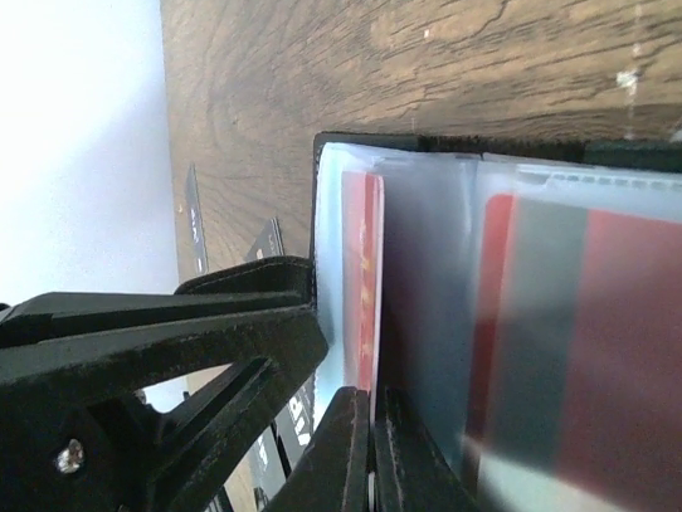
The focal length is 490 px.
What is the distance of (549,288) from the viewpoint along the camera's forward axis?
2.57 inches

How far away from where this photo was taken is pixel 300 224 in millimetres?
177

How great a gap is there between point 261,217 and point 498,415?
0.163 meters

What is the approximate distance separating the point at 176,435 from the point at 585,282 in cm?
12.3

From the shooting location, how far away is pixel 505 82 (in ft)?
0.263

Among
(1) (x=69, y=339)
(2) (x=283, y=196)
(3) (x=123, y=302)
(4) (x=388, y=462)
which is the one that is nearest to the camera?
(4) (x=388, y=462)

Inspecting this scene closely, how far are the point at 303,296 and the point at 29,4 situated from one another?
512 millimetres

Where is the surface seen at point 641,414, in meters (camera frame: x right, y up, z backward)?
(0.035, -0.018, -0.055)

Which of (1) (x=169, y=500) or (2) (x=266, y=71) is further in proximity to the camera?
(2) (x=266, y=71)

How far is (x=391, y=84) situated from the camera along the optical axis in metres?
0.112

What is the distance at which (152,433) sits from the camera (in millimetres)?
148

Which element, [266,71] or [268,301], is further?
[266,71]

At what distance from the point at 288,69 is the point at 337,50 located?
42 mm

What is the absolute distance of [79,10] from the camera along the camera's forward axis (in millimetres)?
495

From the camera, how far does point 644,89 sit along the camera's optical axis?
5.9cm

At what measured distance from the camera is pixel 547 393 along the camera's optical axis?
6.7 centimetres

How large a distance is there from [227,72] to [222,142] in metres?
0.041

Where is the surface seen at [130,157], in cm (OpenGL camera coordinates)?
(-23.0, 10.8, -54.2)

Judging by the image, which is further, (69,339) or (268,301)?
(268,301)

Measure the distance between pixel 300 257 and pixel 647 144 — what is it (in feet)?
0.434

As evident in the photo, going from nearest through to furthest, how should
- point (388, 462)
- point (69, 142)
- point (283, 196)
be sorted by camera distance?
point (388, 462)
point (283, 196)
point (69, 142)

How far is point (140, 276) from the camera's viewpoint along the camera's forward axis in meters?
0.571

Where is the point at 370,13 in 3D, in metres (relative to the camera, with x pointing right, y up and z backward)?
(0.007, 0.060, -0.118)
